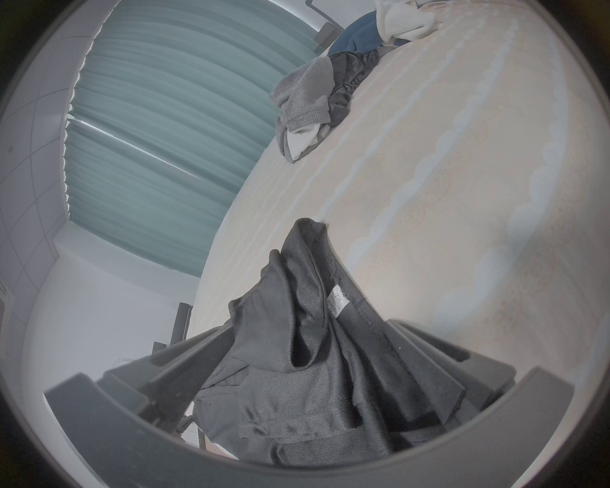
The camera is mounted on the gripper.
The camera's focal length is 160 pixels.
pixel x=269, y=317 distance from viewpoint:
156 mm
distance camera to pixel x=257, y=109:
1120 mm
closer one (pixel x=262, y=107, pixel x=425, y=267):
pixel x=425, y=267
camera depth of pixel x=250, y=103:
1072 mm
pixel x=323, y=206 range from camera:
188 mm
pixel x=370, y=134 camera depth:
166 mm
